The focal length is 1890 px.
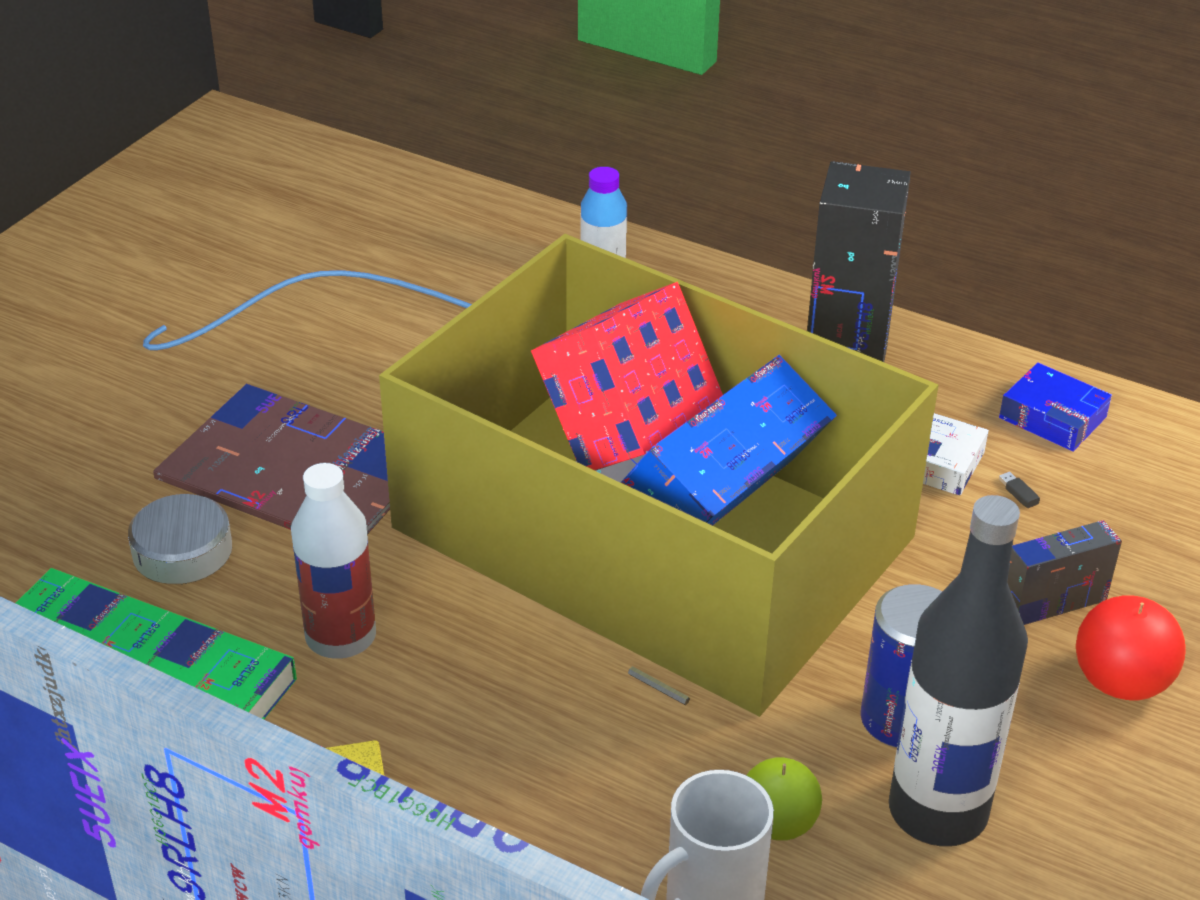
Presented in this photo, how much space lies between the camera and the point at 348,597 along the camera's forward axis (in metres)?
1.500

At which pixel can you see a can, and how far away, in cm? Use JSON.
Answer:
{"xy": [180, 539], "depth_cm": 159.6}

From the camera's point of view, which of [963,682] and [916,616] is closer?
[963,682]

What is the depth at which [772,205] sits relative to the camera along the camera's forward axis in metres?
3.617

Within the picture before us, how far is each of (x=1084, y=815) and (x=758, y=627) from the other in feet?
0.928

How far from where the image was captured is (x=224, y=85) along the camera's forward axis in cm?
395.0

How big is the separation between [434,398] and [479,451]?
2.23 inches

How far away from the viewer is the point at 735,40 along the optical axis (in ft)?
13.532

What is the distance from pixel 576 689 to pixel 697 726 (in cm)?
10.3

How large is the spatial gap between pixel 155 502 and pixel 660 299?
47.0 centimetres

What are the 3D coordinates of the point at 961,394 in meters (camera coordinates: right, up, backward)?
(0.348, 0.053, -1.815)

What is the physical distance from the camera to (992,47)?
411.2cm

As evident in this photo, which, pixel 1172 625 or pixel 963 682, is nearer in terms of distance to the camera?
pixel 963 682

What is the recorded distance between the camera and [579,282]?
1731 mm

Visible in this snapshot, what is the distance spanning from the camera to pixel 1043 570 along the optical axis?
1539mm

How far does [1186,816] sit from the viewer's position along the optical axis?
1.424 m

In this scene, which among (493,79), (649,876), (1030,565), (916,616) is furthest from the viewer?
(493,79)

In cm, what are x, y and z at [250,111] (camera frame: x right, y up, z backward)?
(-41.0, 39.7, -221.3)
